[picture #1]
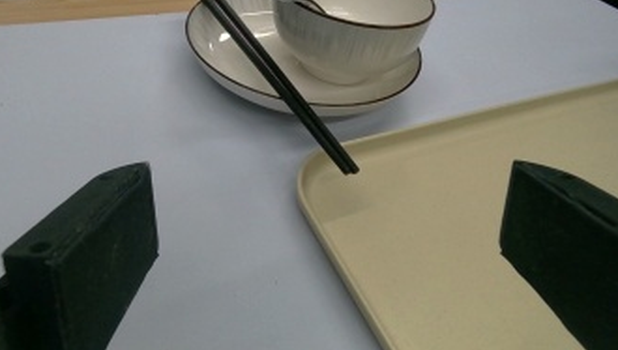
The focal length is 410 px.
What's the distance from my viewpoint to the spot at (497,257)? 23.1cm
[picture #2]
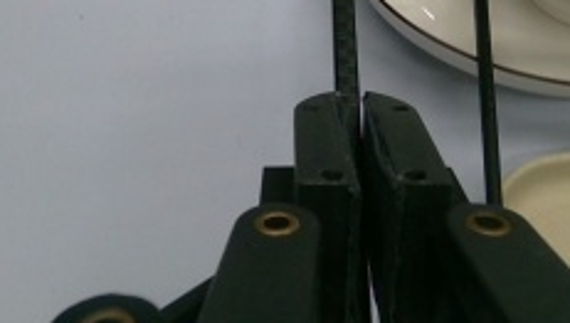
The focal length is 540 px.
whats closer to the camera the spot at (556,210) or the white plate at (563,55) the spot at (556,210)
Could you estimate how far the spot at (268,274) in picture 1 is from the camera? 20.1cm
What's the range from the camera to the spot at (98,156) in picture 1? 23.1cm
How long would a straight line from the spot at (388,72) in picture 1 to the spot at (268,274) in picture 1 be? 17.0cm
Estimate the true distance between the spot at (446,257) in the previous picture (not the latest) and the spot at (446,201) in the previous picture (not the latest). 4.2cm
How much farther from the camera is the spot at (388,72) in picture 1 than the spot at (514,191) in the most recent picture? 10.6cm
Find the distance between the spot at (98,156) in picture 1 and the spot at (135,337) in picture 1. 11.3cm
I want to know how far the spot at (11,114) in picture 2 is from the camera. 21.7cm
